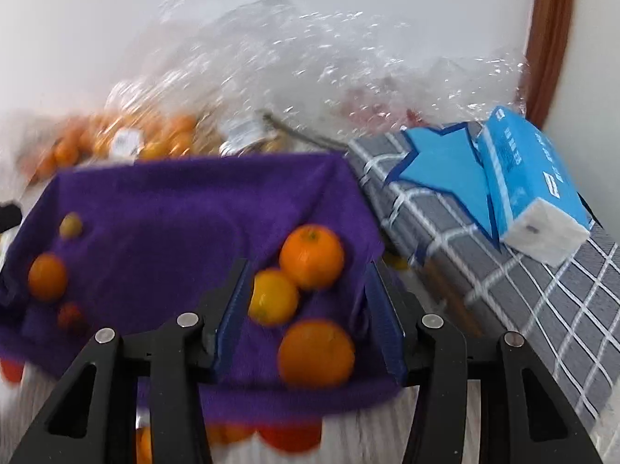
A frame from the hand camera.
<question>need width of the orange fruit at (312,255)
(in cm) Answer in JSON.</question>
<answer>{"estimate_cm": 4.3}</answer>
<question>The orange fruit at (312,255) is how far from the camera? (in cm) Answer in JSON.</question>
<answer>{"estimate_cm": 17.8}</answer>
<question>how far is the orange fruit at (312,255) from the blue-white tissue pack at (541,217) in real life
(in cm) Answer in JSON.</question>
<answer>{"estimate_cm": 17.6}</answer>
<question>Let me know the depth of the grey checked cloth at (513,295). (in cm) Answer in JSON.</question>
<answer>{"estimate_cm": 14.5}</answer>
